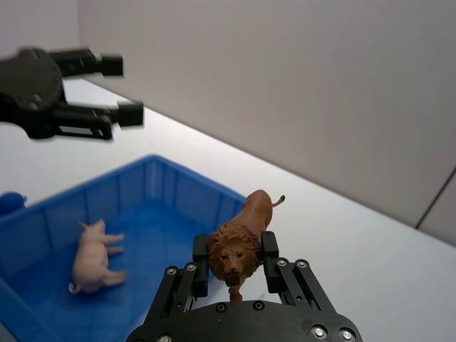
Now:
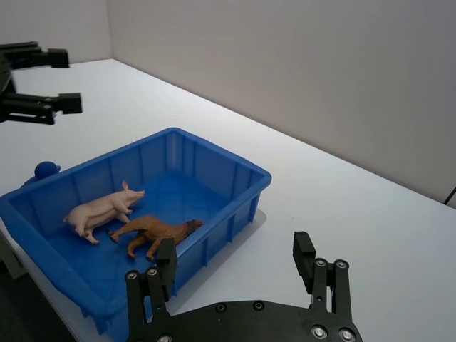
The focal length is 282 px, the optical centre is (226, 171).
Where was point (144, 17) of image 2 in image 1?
[121, 42]
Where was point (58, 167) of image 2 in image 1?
[24, 199]
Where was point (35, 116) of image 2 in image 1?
moved
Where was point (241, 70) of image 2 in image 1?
[219, 98]
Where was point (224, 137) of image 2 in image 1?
[203, 164]
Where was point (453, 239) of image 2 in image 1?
[431, 265]
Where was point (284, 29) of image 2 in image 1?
[263, 60]
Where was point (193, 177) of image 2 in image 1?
[174, 207]
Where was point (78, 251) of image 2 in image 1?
[46, 295]
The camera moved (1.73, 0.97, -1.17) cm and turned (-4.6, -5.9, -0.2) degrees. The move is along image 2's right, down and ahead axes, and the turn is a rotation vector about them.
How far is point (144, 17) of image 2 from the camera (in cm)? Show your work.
Match in image 1: (121, 42)
Lens distortion: small
Without the rotation = (121, 42) rotated by (4.6, 5.9, 0.2) degrees = (150, 18)
Disparity in x = 150 - 144 = 6 px, too small to triangulate
Estimated depth ~ 74.9 cm
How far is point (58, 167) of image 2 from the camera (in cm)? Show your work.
Match in image 1: (24, 199)
Lens distortion: small
Without the rotation = (24, 199) rotated by (4.6, 5.9, 0.2) degrees = (66, 175)
Disparity in x = 66 - 58 = 8 px, too small to triangulate
Estimated depth ~ 38.3 cm
